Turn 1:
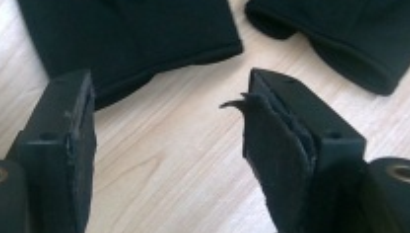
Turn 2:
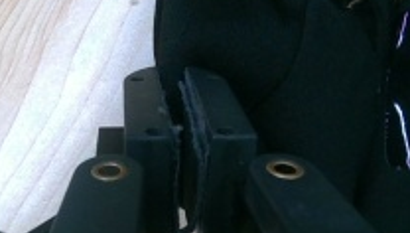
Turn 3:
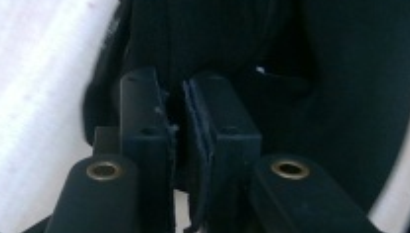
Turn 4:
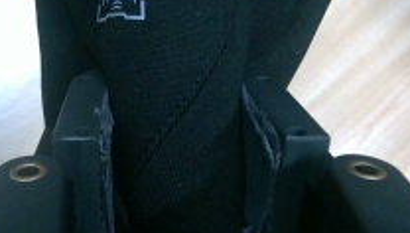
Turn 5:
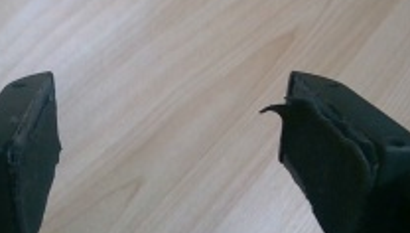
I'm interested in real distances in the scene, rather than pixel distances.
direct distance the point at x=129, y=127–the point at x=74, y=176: 38 mm
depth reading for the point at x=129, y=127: 215 mm
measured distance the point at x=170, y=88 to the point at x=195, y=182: 54 mm
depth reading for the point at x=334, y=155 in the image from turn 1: 82 mm
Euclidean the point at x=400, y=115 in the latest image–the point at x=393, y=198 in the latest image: 221 mm
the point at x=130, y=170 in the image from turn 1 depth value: 195 mm
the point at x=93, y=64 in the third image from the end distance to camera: 189 mm
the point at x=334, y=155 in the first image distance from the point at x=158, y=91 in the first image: 134 mm
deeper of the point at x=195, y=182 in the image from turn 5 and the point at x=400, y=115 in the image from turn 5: the point at x=400, y=115 in the image from turn 5
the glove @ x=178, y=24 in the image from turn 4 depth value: 89 mm
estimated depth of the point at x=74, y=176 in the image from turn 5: 193 mm
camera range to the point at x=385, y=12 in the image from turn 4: 349 mm
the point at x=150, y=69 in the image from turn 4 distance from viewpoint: 89 mm
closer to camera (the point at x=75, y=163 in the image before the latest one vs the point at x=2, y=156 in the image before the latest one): the point at x=75, y=163 in the image before the latest one
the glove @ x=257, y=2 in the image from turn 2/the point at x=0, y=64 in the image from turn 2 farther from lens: the point at x=0, y=64 in the image from turn 2
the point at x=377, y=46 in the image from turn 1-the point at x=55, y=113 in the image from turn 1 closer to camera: the point at x=55, y=113 in the image from turn 1
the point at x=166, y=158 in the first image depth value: 200 mm
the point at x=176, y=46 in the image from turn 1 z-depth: 194 mm
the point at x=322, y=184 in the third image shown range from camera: 76 mm
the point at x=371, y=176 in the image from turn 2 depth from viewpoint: 166 mm
